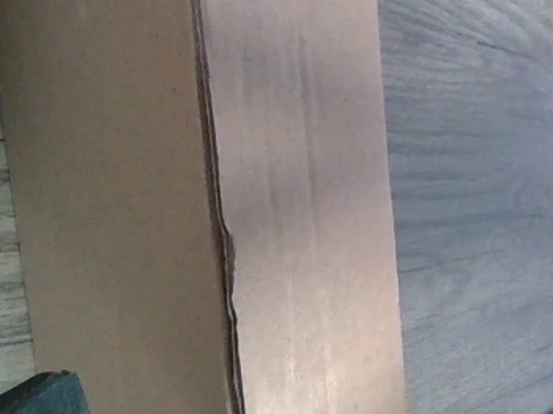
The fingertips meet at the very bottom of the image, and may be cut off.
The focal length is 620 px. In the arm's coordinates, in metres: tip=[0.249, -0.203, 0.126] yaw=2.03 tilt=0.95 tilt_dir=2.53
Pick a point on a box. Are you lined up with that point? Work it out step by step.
Box: pixel (188, 60)
Going straight down, the gripper lands at: (256, 369)
Gap right in the image ≈ -0.010 m
Gap up in the image ≈ 0.055 m
Image right, in the arm's axes = (cos(yaw), sin(yaw)) = (cos(2.03), sin(2.03)) = (-0.443, 0.896)
Image up, in the arm's axes = (-sin(yaw), cos(yaw)) = (-0.896, -0.443)
Move = gap right * image right + gap up * image up = -0.010 * (-0.443, 0.896) + 0.055 * (-0.896, -0.443) = (-0.045, -0.033) m
Goal = tip + move = (0.249, -0.203) + (-0.045, -0.033) = (0.204, -0.236) m
Length of the move = sqrt((-0.045)^2 + (-0.033)^2) = 0.056 m
Lined up (within 0.02 m)? 0.056 >= 0.02, so no
